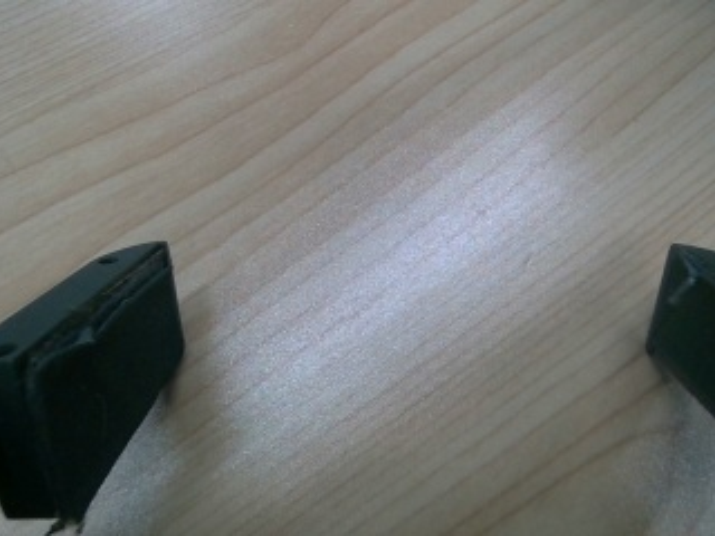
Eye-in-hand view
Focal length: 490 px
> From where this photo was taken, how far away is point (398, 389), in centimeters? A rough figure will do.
The depth is 9 centimetres.
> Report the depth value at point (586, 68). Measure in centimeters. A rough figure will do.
Estimated at 12 centimetres.
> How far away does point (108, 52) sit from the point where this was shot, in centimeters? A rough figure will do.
13 centimetres.
